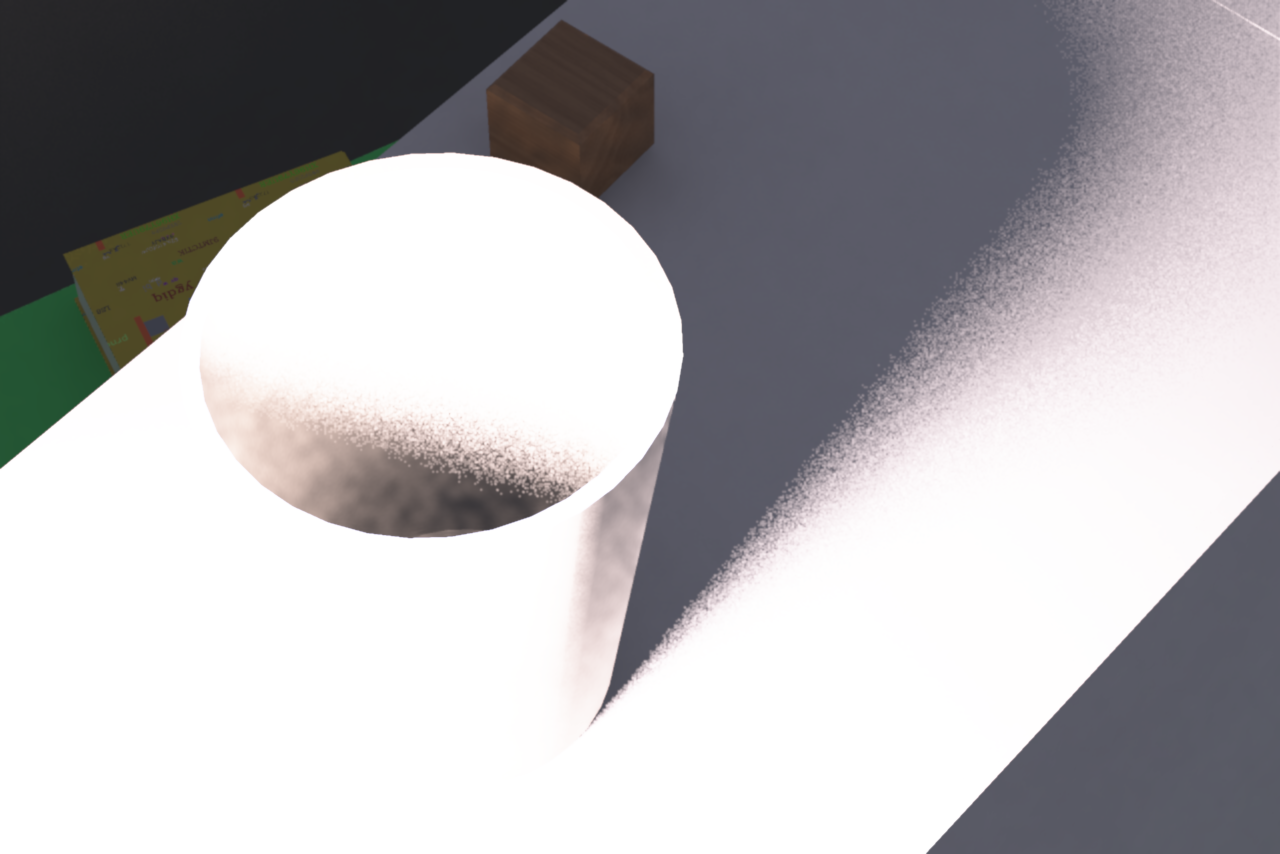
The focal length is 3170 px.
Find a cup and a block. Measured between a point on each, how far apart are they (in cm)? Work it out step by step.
Cup: pixel (439, 421), depth ≈ 54.5 cm
Block: pixel (572, 110), depth ≈ 59.9 cm
Gap across the image ≈ 6.3 cm
Depth gap = 59.9 − 54.5 = 5.4 cm
Total distance = √(gap across the image² + depth gap²) = √(6.3² + 5.4²) = 8.3 cm
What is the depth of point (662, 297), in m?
0.487
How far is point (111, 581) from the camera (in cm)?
56.5
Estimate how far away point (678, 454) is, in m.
0.580
